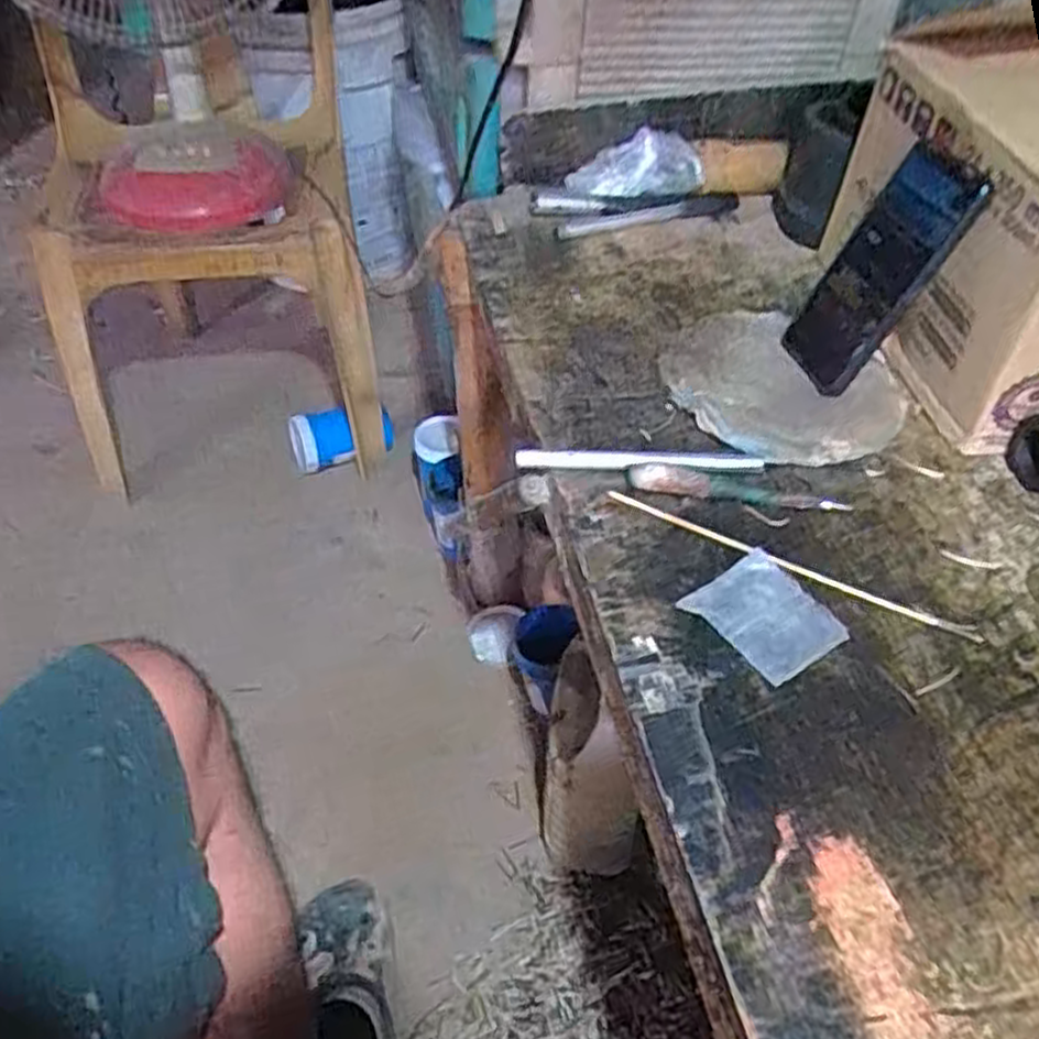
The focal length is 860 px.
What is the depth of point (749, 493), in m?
0.545
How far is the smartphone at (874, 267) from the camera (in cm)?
59.6
